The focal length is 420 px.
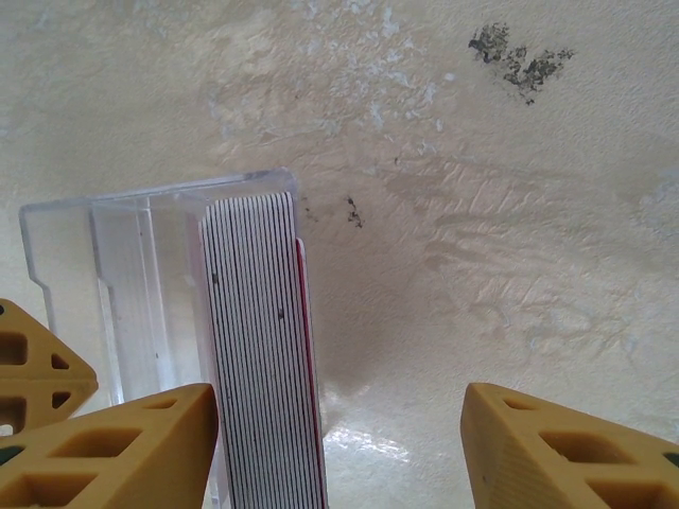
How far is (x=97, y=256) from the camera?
0.597ft

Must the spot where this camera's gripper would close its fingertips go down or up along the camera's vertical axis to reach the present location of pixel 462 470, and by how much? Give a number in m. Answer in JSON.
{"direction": "down", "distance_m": 0.048}

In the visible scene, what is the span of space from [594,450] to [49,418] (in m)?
0.136

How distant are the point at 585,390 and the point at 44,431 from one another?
15.5 centimetres

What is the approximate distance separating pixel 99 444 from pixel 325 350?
9.7 cm

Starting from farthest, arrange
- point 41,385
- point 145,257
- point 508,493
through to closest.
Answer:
point 145,257
point 41,385
point 508,493

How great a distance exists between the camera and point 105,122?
0.570 ft

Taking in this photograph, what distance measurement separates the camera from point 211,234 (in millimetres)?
82

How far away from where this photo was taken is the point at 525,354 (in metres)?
0.146

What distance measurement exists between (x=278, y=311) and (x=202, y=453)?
1.39 inches

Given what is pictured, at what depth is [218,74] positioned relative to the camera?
16.0 cm

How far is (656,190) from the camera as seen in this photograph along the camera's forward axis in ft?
0.431

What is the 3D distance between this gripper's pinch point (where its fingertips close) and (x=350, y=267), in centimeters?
6.9

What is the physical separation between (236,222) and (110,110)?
12.9cm

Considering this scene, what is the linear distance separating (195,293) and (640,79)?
0.174 meters

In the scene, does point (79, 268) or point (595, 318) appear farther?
point (79, 268)

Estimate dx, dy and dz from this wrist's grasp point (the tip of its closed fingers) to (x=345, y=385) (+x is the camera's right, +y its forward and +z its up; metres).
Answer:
(0.003, 0.069, -0.018)

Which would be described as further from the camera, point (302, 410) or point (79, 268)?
point (79, 268)

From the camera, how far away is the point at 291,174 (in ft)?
0.518

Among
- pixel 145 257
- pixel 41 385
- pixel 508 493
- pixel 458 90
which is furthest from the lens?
pixel 145 257

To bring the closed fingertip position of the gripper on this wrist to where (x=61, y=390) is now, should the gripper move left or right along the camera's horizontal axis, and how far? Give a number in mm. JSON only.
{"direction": "left", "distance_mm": 84}

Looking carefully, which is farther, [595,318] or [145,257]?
[145,257]

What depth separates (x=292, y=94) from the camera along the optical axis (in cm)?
15.5

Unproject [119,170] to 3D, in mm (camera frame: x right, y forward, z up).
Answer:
(-92, 175, 34)

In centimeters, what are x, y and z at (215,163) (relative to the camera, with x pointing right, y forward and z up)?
(-4.8, 16.5, 3.5)

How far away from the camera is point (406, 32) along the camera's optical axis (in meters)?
0.143

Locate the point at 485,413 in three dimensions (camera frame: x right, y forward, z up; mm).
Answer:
(29, 81, -31)
